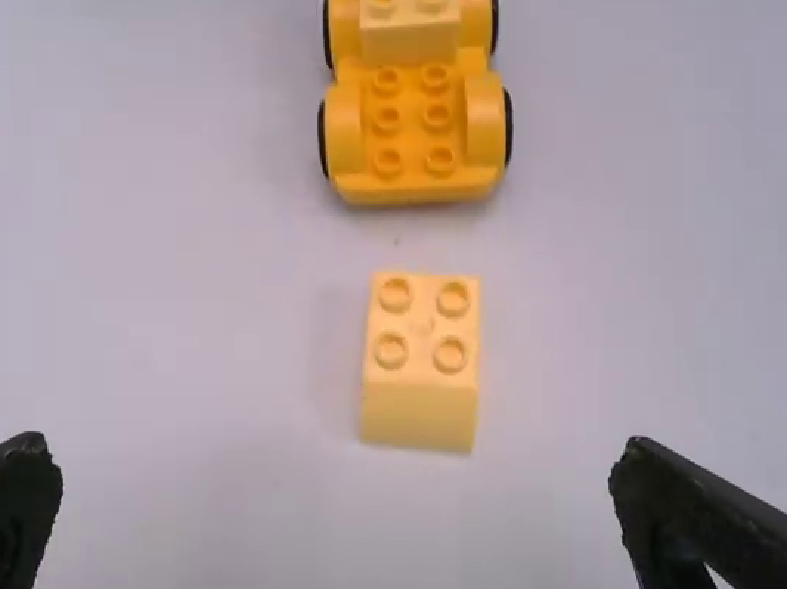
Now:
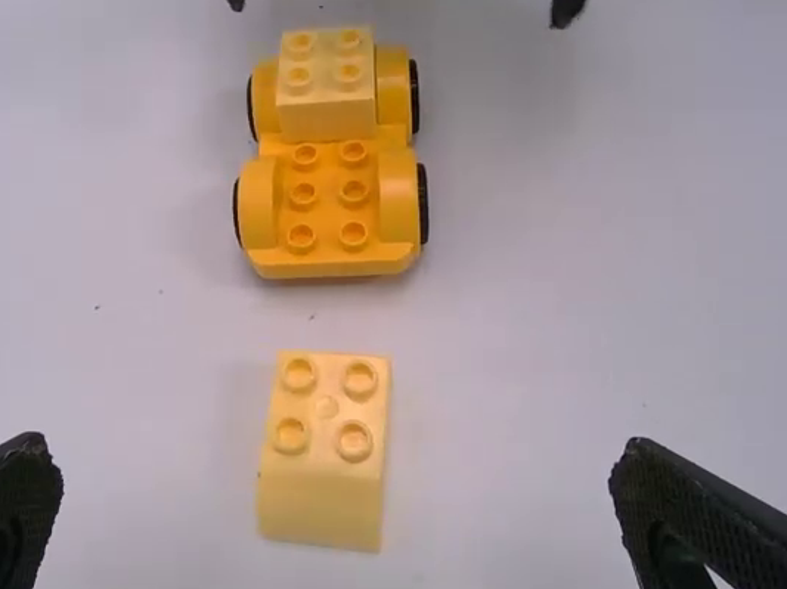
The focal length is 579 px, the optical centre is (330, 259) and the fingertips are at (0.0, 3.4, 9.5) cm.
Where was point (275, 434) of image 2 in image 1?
[376, 349]
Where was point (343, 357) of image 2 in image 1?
[439, 278]
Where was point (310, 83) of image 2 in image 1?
[395, 5]
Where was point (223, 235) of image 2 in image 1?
[301, 161]
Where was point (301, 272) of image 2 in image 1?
[387, 197]
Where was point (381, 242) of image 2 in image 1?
[466, 167]
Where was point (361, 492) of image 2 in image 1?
[459, 400]
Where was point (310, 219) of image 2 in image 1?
[396, 144]
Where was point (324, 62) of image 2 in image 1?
out of view
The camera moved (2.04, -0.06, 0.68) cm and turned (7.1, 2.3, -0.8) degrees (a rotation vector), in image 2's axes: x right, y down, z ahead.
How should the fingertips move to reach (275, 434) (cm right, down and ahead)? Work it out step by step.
In image 1: (376, 349)
Lens distortion: small
With the camera's turn undone = (376, 349) rotated by (-7.1, -2.3, 0.8) degrees = (352, 425)
Shift in x = 352 - 275 = 77 px
Pixels from centre = 352 - 330 = 22 px
Depth = (focal length * move right - pixels from centre * move ahead) / shift = (579 * 2.04 - 22 * 0.68) / 77 = (1181.16 - 14.96) / 77 = 1166.2 / 77 = 15.1 cm
Right of the camera = (x - centre x) * depth / focal length = (275 - 330) * 15.1 / 579 = -1.4 cm
Down from the camera = (y - centre y) * depth / focal length = (434 - 259) * 15.1 / 579 = 4.6 cm
Offset = (right, down, depth) - fingertips = (-1.4, 4.6, 15.1) - (0.0, 3.4, 9.5) = (-1.4, 1.2, 5.6) cm
Between the fingers? no
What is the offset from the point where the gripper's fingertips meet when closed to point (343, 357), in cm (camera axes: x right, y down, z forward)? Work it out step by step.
In image 1: (439, 278)
Lens distortion: small
With the camera's turn undone = (439, 278) rotated by (-7.1, -2.3, 0.8) degrees = (415, 351)
Shift in x = 415 - 343 = 72 px
Pixels from centre = 415 - 330 = 85 px
Depth = (focal length * move right - pixels from centre * move ahead) / shift = (579 * 2.04 - 85 * 0.68) / 72 = (1181.16 - 57.8) / 72 = 1123.36 / 72 = 15.6 cm
Right of the camera = (x - centre x) * depth / focal length = (343 - 330) * 15.6 / 579 = 0.4 cm
Down from the camera = (y - centre y) * depth / focal length = (357 - 259) * 15.6 / 579 = 2.6 cm
Offset = (right, down, depth) - fingertips = (0.4, 2.6, 15.6) - (0.0, 3.4, 9.5) = (0.4, -0.8, 6.1) cm
Between the fingers? no
